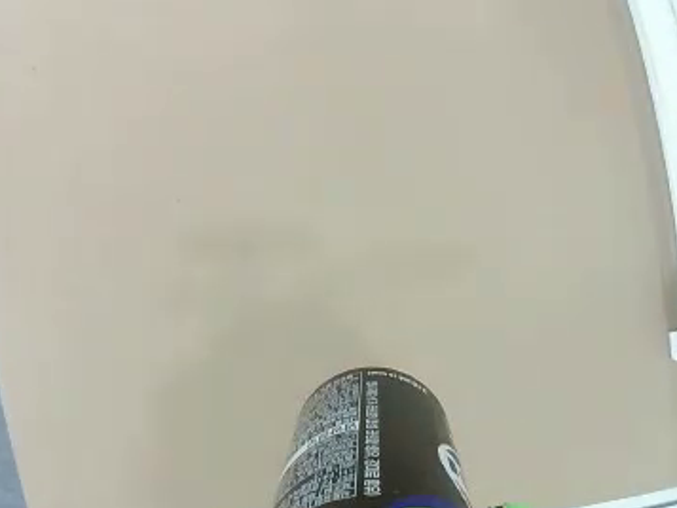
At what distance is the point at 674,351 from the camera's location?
1.369 ft

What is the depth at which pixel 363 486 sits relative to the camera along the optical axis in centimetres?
13.2

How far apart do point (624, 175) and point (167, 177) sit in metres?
0.303

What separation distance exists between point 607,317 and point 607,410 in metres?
0.062

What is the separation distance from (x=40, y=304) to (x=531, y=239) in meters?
0.344

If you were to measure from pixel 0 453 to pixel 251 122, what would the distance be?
1342 mm

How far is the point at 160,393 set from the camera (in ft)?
1.503

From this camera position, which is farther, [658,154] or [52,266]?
[52,266]

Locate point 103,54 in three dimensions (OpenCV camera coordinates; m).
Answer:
(-0.163, -0.146, 0.458)

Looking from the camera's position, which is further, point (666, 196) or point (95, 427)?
point (95, 427)

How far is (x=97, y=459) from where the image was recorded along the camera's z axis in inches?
18.28

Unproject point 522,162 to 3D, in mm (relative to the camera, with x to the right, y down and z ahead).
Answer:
(118, -60, 431)

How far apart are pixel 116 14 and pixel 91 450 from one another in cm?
31.8

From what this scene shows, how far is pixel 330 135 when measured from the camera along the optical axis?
443 mm

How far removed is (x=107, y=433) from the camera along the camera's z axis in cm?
46.3

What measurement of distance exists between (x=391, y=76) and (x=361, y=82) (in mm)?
20

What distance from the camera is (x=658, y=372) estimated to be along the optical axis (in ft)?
1.389

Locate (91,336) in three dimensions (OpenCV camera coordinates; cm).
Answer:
(-17.4, 5.6, 46.2)

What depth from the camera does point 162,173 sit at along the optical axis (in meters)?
0.455

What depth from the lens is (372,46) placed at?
1.440ft
